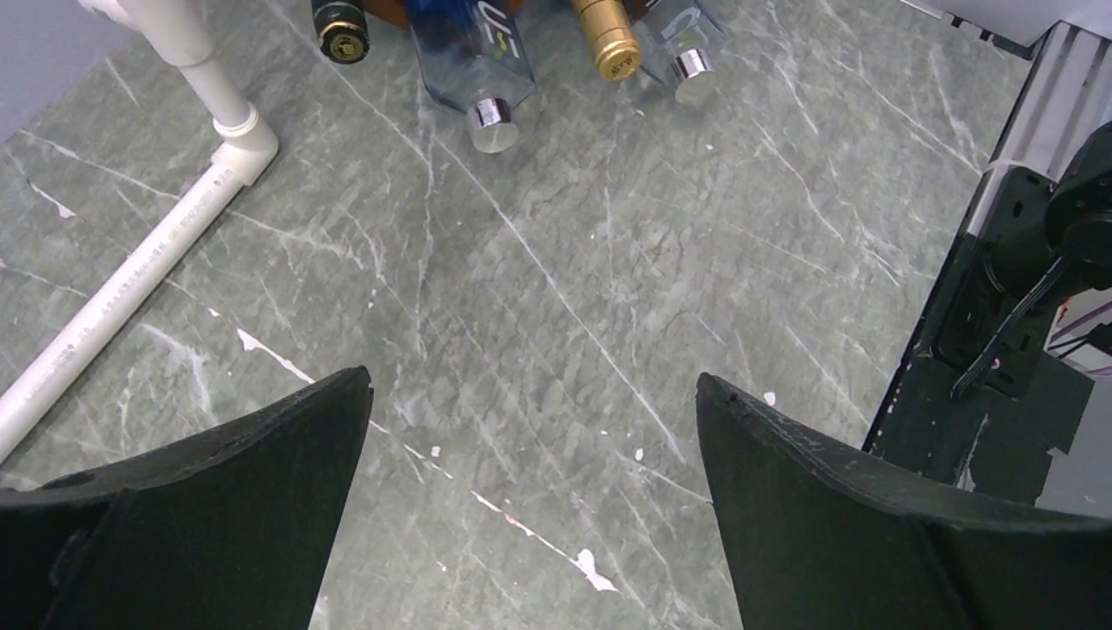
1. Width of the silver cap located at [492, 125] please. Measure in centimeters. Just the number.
2.9
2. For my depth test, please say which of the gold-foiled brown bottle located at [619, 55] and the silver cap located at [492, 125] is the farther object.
silver cap
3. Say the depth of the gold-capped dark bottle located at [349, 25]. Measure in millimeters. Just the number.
320
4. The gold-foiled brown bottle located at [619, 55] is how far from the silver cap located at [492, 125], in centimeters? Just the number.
9.9
